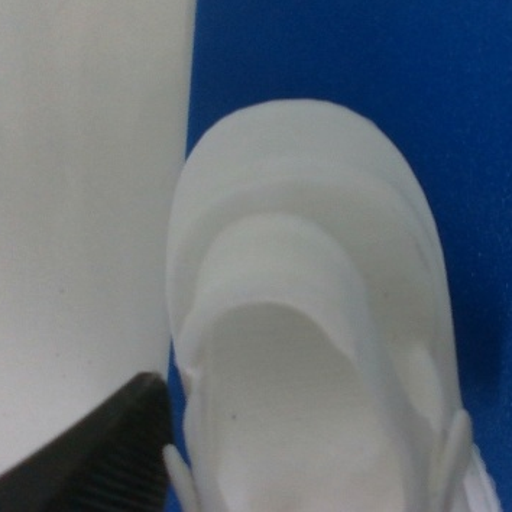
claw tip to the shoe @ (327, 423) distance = 7 mm
